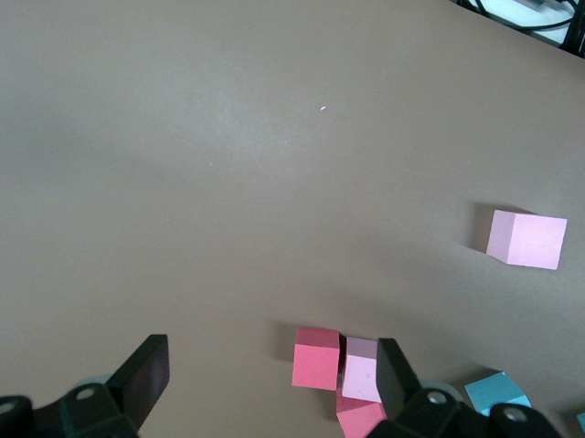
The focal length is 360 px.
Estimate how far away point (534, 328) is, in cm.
49.5
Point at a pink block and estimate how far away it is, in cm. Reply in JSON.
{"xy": [315, 365], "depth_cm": 47.3}
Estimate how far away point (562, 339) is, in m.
0.492
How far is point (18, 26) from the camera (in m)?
0.533
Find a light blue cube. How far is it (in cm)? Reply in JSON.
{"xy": [494, 390], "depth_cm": 47.8}
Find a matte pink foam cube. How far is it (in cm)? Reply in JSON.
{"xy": [523, 239], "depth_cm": 42.7}
